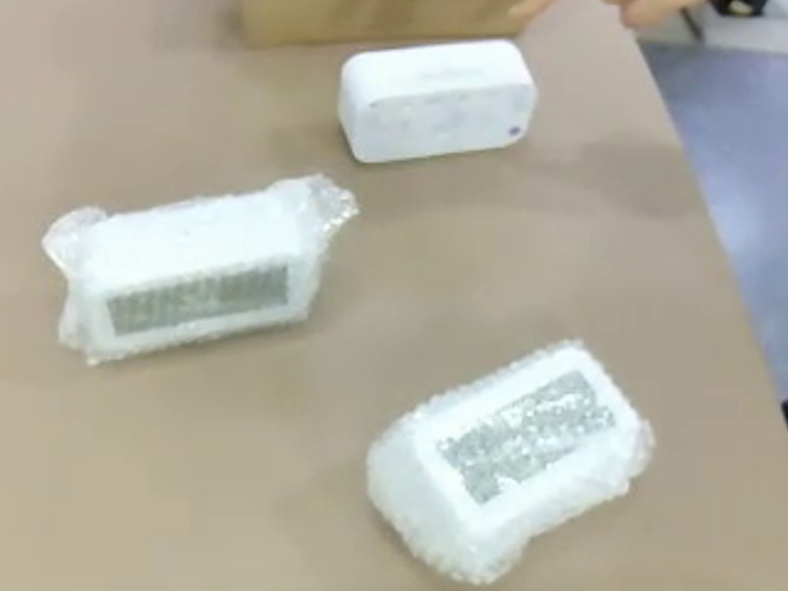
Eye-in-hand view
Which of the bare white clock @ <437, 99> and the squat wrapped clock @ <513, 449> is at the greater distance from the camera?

the bare white clock

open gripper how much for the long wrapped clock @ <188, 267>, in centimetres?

8.7 cm

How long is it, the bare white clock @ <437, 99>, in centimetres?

14.3 cm

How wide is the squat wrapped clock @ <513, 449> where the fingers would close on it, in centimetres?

8.8 cm

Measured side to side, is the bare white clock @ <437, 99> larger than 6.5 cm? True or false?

true

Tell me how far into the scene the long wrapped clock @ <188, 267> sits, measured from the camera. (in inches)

19.6 in

